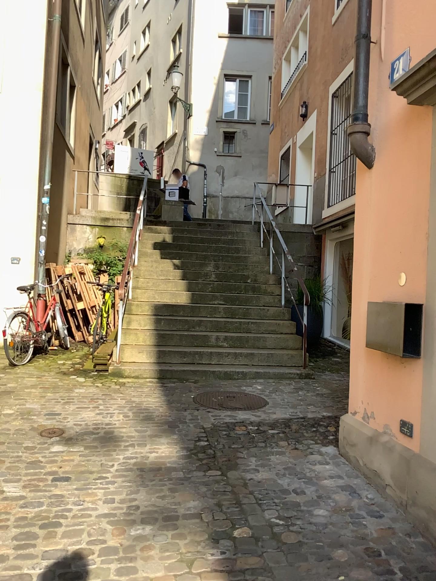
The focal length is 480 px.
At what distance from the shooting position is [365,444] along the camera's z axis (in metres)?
2.97

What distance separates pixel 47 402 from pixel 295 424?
86.4 inches

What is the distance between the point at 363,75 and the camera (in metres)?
3.27

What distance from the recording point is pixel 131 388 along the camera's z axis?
15.8 feet

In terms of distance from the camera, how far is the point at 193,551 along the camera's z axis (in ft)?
7.13

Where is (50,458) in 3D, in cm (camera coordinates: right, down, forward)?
(-109, 109, 311)

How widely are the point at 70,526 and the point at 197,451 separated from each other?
112 centimetres

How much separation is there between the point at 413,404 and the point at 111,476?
178cm

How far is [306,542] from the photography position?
2.27 metres

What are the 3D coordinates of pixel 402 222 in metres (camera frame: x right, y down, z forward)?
(1.05, -0.38, 2.78)

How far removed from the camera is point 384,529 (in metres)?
2.39

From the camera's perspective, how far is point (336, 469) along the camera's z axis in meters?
3.07

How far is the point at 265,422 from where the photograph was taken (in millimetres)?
3941

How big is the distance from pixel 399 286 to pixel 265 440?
1531 millimetres

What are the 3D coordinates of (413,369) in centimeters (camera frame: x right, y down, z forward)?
(104, 43, 258)

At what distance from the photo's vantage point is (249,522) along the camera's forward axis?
243 centimetres

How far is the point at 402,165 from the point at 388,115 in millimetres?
363
